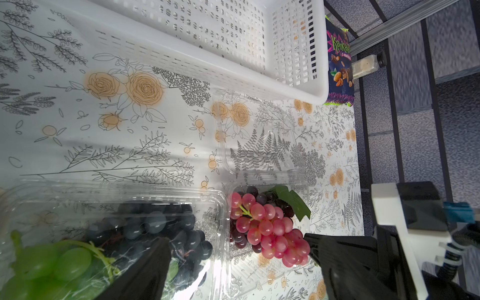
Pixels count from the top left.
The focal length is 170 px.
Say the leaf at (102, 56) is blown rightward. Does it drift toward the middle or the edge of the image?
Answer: the middle
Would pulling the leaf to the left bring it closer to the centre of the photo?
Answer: no
